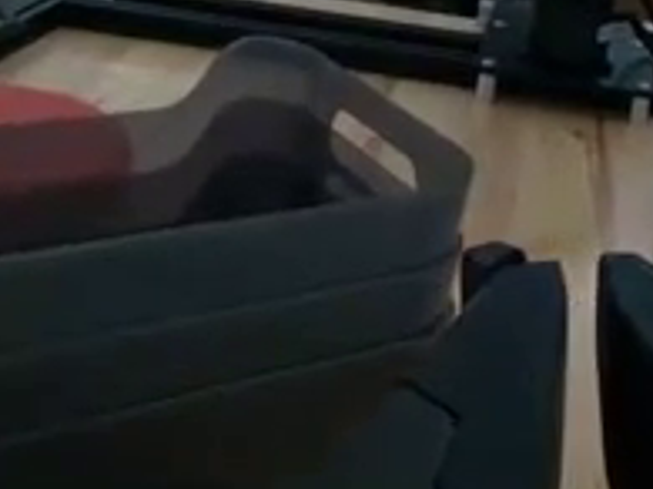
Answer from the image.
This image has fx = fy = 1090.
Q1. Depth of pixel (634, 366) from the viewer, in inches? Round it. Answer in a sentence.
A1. The depth of pixel (634, 366) is 3in.

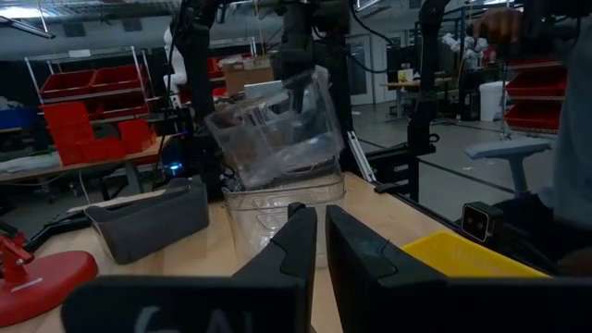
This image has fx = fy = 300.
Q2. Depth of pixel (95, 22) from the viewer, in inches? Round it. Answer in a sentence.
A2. The depth of pixel (95, 22) is 154in.

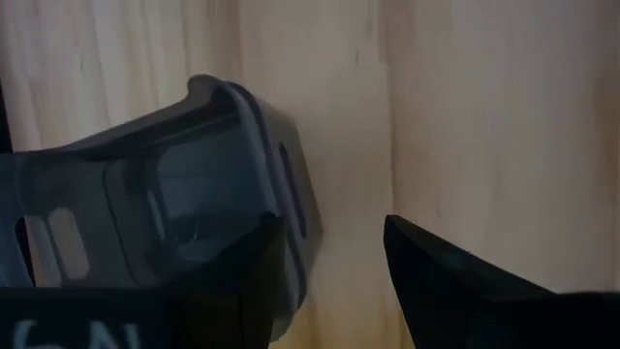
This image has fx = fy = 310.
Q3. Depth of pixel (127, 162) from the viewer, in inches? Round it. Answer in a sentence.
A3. The depth of pixel (127, 162) is 11in.

